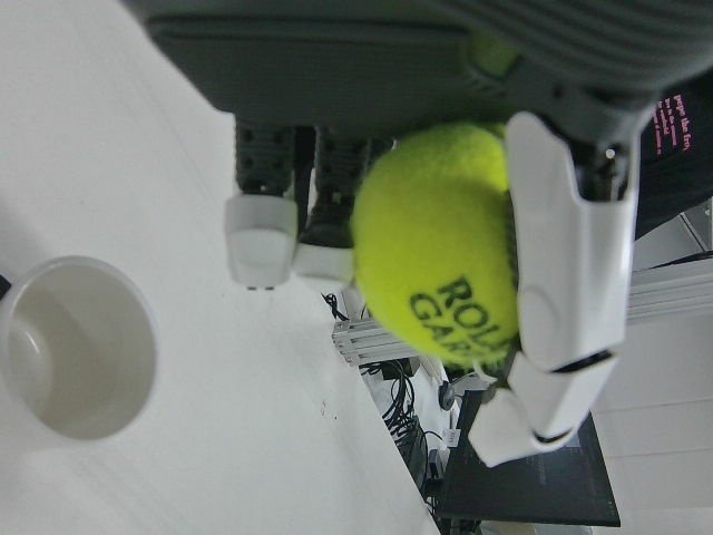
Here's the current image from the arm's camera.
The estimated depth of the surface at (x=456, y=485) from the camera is 985 millimeters.
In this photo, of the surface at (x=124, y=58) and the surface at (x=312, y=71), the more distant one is the surface at (x=124, y=58).
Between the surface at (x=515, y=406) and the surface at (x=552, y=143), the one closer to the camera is the surface at (x=552, y=143).
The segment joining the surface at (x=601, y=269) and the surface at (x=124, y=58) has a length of 427 millimeters.
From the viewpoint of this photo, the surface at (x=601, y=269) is 79 millimeters away.
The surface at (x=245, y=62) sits 82 millimeters from the camera.
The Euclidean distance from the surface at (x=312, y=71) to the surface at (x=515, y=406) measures 76 millimeters.
